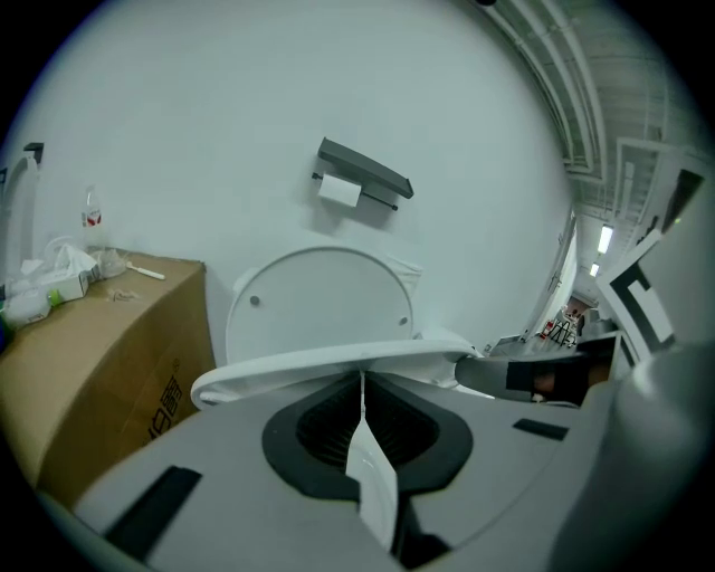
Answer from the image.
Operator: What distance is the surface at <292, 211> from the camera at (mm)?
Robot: 446 mm
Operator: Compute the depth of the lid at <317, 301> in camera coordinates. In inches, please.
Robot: 10.4 in
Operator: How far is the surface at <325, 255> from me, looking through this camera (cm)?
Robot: 24.8 cm
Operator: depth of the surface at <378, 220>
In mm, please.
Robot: 540 mm
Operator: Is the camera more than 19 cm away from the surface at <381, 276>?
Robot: yes
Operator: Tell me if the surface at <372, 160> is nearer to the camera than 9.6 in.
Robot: no
